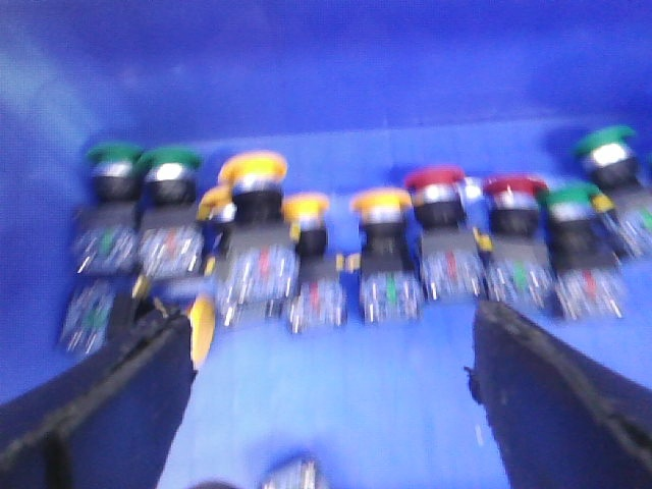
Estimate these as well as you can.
Prompt: What is the distance between the camera and the surface at (176, 185)?
A: 0.298 metres
B: 0.602 metres
Response: A

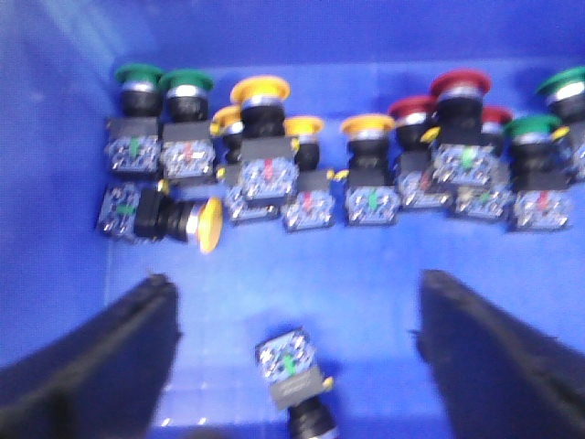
Prompt: What is the distance between the camera and the surface at (7, 380)?
A: 0.066 metres
B: 0.109 metres
C: 0.040 metres
Response: A

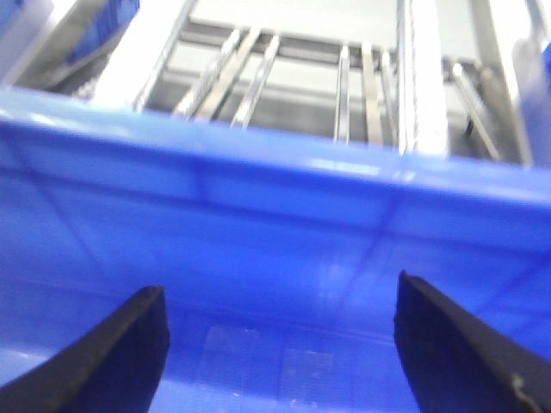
Prompt: What is the distance between the camera and the surface at (325, 356)?
A: 1.576 metres
B: 0.866 metres
C: 0.476 metres
D: 0.261 metres
Response: D

